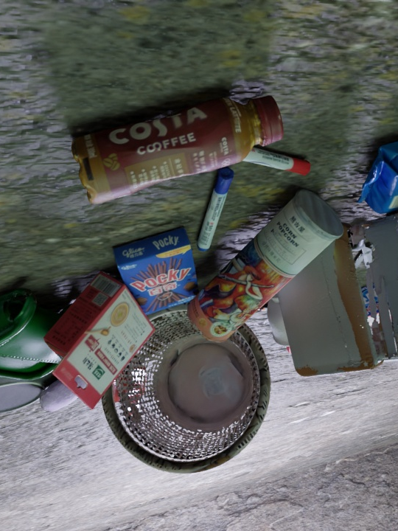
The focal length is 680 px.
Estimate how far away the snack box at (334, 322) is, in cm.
114.0
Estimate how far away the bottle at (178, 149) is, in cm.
57.7
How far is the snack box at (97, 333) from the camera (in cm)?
79.8
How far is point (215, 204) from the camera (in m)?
0.73
